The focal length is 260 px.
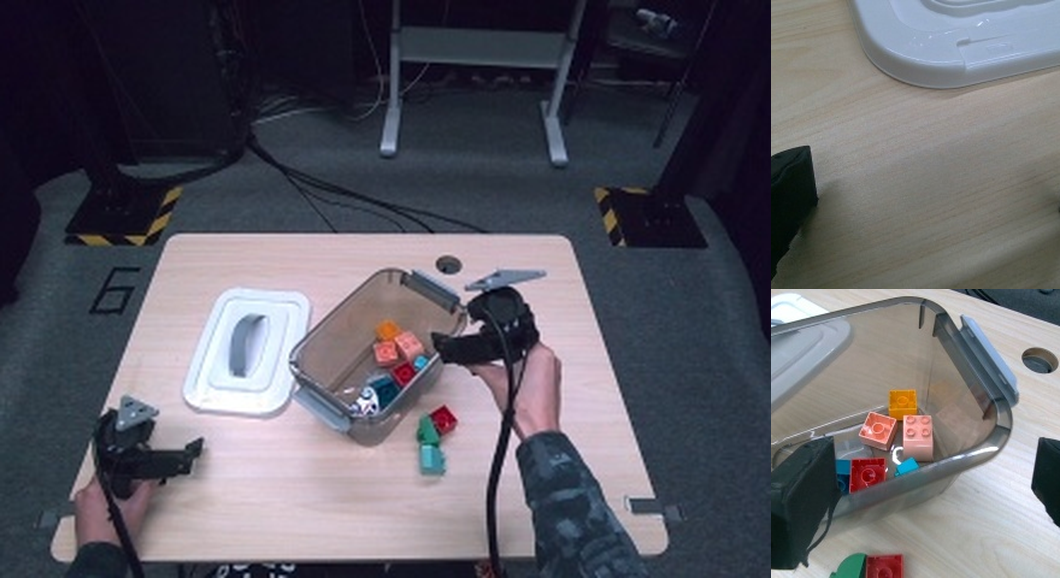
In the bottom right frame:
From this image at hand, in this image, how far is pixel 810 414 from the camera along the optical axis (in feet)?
0.982

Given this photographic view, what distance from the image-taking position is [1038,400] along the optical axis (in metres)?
0.333

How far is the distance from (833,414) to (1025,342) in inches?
11.47

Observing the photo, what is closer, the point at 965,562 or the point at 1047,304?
the point at 965,562

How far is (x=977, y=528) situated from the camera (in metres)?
0.258

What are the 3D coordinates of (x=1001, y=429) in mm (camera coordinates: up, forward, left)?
(3, 164, -54)

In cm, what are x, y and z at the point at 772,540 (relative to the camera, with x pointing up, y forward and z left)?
(-2.8, 6.7, 3.7)

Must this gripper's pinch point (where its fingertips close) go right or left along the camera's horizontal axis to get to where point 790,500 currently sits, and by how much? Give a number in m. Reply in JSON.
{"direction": "left", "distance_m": 0.039}

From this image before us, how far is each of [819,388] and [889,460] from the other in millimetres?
107

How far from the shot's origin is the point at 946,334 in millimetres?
216

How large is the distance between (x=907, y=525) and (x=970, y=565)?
0.224ft

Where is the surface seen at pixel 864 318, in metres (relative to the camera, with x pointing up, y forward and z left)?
(0.099, 0.224, 0.044)

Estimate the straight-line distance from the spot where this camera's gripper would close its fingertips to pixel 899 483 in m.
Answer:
0.044

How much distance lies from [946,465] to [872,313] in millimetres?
150

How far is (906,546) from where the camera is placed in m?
0.250

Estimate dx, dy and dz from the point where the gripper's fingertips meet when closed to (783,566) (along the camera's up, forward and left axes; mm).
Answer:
(-29, -44, 42)

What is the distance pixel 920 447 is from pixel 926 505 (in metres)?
0.060

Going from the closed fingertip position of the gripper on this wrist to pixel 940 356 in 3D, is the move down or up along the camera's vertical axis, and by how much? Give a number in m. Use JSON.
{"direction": "up", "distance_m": 0.075}

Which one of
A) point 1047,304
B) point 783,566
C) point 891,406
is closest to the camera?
point 783,566

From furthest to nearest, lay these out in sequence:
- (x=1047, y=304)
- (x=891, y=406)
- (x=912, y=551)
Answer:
(x=1047, y=304), (x=891, y=406), (x=912, y=551)

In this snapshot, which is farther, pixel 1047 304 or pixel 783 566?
pixel 1047 304

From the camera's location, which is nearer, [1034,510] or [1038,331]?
[1034,510]

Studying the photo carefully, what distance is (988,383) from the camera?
0.599 feet

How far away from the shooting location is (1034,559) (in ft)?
0.803

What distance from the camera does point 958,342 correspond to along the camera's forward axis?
0.206m

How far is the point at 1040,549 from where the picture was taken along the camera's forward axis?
9.78 inches

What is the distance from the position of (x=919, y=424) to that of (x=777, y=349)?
0.152 meters
